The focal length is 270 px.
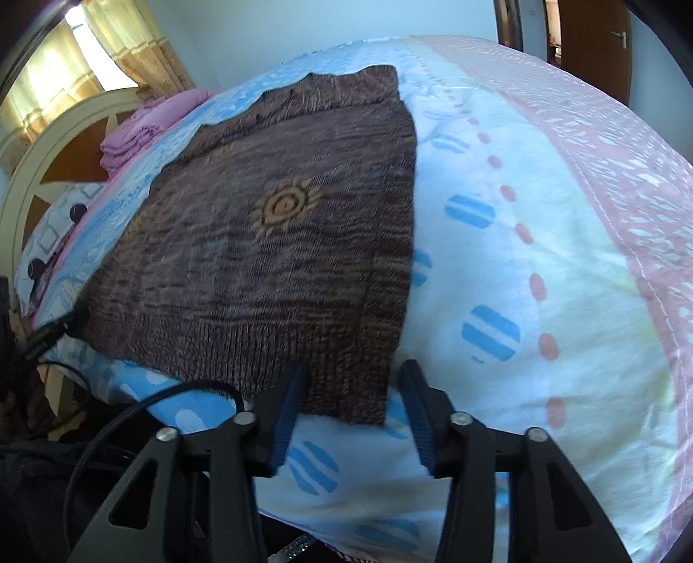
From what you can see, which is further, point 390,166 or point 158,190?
point 158,190

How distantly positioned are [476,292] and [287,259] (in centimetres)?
10.2

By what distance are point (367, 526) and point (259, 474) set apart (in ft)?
0.222

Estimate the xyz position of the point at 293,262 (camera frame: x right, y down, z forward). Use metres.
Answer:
(-0.029, -0.011, 0.147)

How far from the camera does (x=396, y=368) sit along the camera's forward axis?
113 millimetres

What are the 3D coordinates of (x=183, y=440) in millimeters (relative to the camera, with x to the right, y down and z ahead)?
(-52, 49, 62)

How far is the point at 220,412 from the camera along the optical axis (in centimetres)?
12.9

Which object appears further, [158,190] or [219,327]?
[158,190]

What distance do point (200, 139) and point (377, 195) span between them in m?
0.456

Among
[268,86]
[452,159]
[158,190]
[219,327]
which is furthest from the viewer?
[268,86]

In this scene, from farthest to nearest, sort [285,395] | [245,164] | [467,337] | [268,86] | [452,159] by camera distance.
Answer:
[268,86] > [245,164] > [452,159] > [467,337] > [285,395]

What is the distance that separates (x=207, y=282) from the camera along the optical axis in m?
0.162

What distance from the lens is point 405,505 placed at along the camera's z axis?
0.274 feet

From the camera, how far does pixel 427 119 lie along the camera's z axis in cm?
20.5

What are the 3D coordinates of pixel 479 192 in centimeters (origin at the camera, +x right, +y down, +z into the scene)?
(8.1, -5.6, 14.5)

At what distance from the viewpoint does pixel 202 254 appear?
17.7 centimetres

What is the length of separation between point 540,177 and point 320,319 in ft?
0.565

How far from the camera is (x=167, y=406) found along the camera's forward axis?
0.452 feet

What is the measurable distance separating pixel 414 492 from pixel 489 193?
0.548 feet

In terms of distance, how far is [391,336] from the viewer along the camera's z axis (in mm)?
119

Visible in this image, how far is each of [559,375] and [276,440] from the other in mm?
121

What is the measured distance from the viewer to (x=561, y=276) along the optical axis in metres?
0.108
